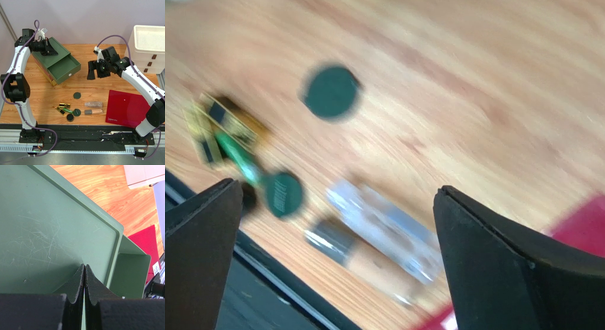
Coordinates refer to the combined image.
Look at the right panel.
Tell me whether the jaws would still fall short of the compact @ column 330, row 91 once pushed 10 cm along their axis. Yep.
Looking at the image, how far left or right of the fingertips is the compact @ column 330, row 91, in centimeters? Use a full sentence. The side offset from the fingertips to the compact @ column 330, row 91 works out to 0.5 cm left.
